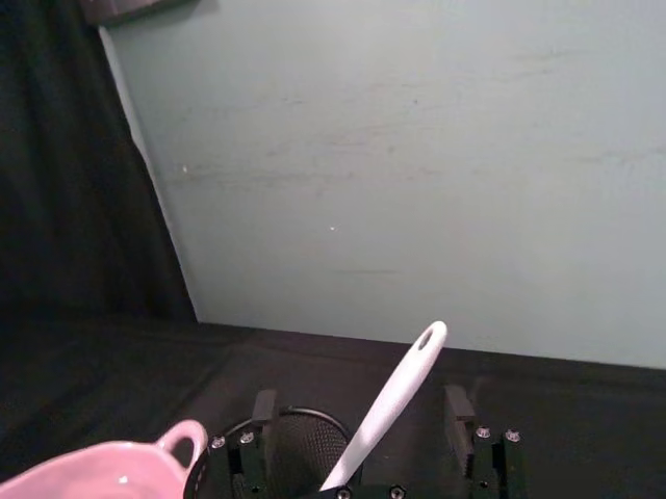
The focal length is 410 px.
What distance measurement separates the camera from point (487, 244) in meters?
0.697

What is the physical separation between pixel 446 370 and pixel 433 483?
128 millimetres

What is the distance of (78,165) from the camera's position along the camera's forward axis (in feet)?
2.733

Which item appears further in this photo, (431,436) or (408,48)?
(408,48)

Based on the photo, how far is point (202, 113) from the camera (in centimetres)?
81.4

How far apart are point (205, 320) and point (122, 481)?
76.4 centimetres

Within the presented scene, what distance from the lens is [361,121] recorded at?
27.49 inches

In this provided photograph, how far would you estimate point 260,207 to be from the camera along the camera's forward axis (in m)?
0.844

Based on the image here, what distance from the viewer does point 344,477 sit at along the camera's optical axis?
0.193 metres

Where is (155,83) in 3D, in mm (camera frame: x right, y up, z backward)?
(-360, 340, -829)

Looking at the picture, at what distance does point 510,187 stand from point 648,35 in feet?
0.817

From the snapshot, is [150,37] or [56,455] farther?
[150,37]

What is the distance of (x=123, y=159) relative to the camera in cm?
86.3

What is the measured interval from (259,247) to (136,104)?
1.320 ft

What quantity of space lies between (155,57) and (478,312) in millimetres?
793

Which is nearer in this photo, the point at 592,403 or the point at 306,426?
the point at 306,426

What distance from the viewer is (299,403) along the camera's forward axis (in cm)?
39.8

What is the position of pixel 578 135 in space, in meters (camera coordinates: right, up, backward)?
(0.356, 0.167, -0.589)

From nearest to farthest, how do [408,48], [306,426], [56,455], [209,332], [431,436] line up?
[306,426], [431,436], [56,455], [209,332], [408,48]

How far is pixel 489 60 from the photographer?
0.596 meters

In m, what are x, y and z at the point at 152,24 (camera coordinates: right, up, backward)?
(-0.345, 0.435, -0.779)

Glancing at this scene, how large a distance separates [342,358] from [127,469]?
228mm

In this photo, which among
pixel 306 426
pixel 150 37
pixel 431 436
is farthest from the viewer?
pixel 150 37
